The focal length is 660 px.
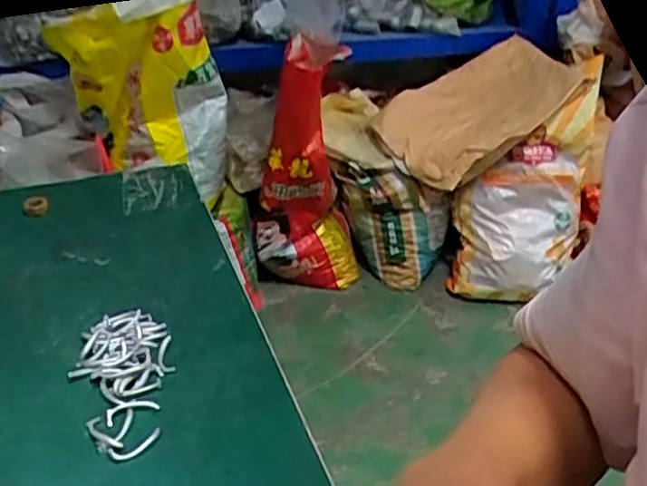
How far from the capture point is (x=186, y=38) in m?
1.328

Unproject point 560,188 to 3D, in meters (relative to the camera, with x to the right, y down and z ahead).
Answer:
(0.613, -0.142, 1.702)

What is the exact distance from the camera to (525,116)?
5.365ft

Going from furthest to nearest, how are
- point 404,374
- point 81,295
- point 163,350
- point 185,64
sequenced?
point 404,374, point 185,64, point 81,295, point 163,350

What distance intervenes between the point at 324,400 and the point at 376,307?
376mm

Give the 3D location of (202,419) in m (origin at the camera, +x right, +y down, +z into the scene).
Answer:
(-0.070, 0.102, 0.379)

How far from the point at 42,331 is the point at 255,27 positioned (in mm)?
1464

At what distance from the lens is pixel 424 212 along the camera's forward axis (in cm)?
176.5

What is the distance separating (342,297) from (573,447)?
4.629ft

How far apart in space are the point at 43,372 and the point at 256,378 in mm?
133

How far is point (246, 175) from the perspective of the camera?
1.683m

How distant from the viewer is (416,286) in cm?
180.9

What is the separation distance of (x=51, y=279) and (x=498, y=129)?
134.0cm

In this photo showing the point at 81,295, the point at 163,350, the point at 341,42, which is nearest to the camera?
the point at 163,350

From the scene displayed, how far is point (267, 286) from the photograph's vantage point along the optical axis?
170.2 cm

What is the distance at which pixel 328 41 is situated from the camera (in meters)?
1.595

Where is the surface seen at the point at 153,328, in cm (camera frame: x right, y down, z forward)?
(-11.2, 5.6, 43.4)

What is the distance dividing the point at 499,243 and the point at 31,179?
1152 mm

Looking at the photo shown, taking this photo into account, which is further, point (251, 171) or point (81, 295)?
point (251, 171)

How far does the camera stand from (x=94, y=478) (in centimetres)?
34.5

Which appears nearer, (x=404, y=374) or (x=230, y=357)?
(x=230, y=357)

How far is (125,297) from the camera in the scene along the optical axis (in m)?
0.474

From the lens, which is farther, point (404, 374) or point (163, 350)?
point (404, 374)
